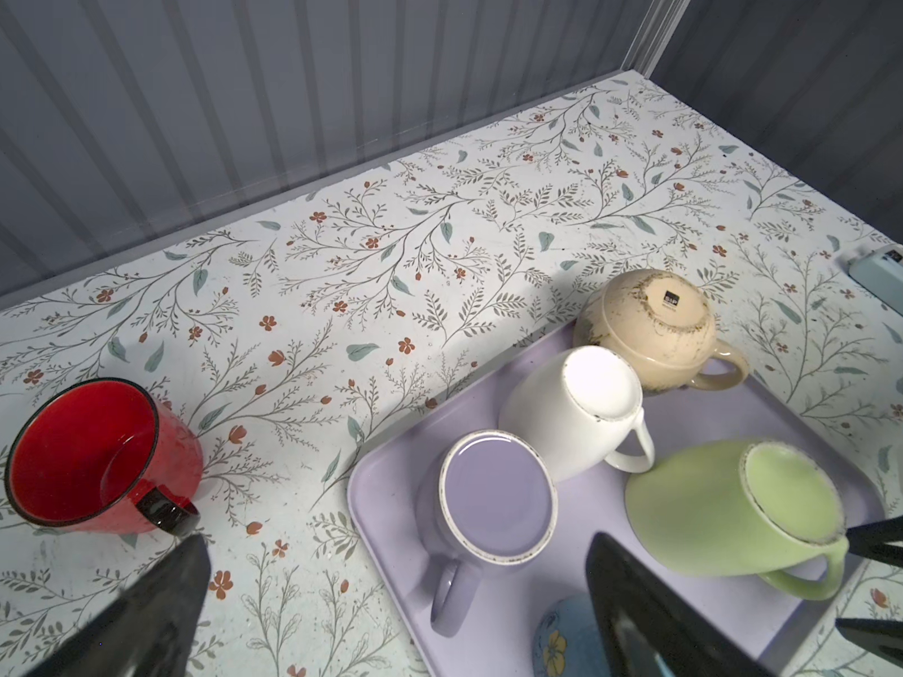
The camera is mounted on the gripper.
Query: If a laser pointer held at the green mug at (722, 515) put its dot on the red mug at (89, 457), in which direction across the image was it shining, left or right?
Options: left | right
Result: left
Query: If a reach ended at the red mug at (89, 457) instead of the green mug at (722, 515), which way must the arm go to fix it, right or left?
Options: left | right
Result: right
